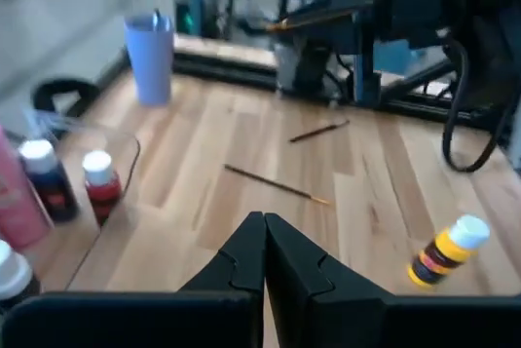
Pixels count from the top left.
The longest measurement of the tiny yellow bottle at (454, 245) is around 100 millimeters.
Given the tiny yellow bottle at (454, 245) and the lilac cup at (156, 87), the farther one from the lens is the lilac cup.
